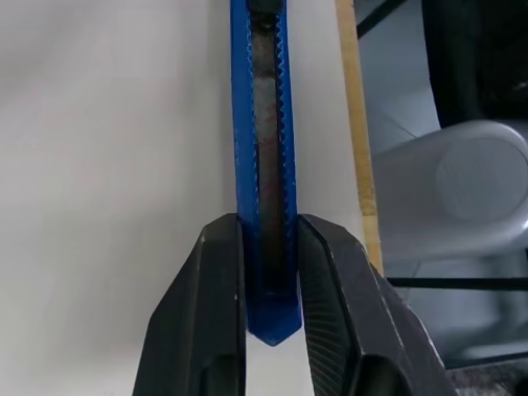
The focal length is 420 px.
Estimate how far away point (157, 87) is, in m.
0.104
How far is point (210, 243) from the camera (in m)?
0.080
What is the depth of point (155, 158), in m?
0.101
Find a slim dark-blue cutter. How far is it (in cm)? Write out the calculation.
Pixel: (258, 99)
Edge pixels: (234, 145), (293, 142)
Apparent size = √((293 − 234)² + (145 − 142)²) = 59 px
Real size ≈ 1.4 cm
Distance = focal length × real size / apparent size = 420 × 1.4 / 59 = 10.0 cm
